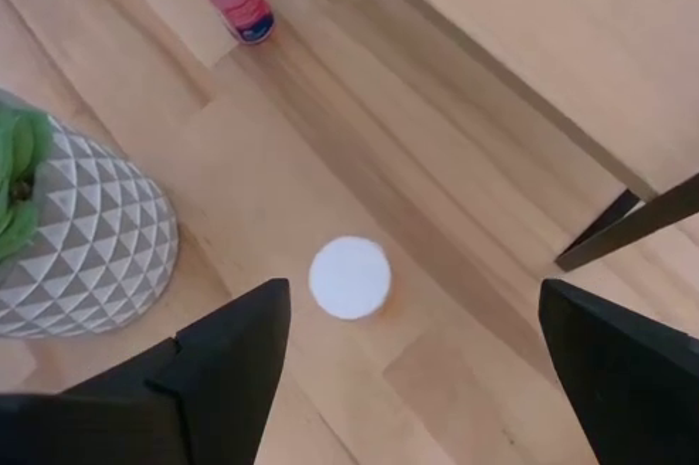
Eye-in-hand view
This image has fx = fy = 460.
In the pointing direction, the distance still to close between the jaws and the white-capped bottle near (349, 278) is 12.8 cm.
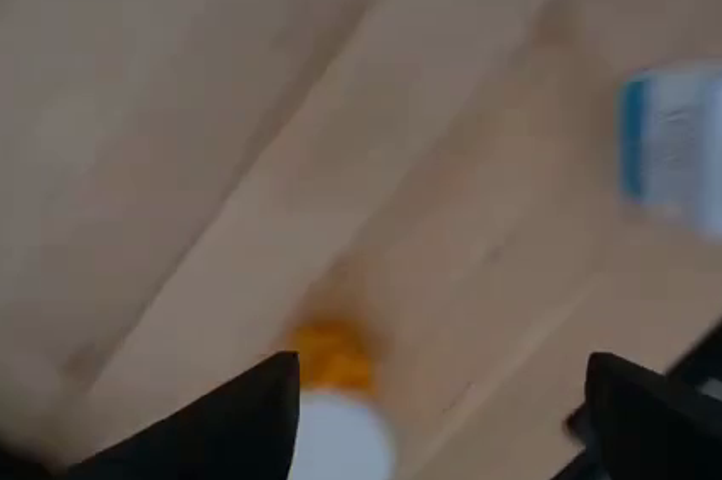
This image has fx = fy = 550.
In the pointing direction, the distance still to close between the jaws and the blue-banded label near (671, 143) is 8.2 cm.
